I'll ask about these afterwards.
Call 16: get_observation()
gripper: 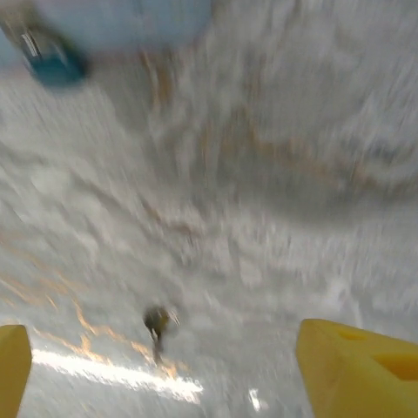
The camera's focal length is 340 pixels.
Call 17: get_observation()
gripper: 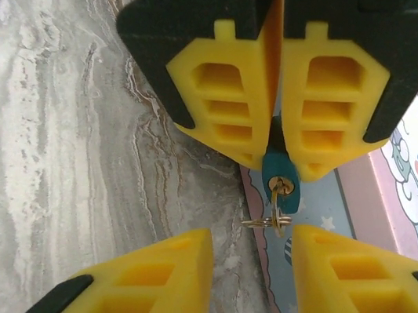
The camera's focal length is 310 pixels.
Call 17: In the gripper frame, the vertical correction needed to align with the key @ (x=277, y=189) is 1.4 cm up.
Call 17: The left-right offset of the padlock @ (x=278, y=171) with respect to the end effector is 0.8 cm to the right.
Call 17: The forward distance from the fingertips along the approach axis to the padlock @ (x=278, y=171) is 0.6 cm.
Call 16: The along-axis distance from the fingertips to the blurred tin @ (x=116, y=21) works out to 14.8 cm.
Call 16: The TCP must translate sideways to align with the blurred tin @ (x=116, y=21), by 2.5 cm to the left.
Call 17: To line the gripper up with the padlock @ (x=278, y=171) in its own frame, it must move 2.1 cm up.
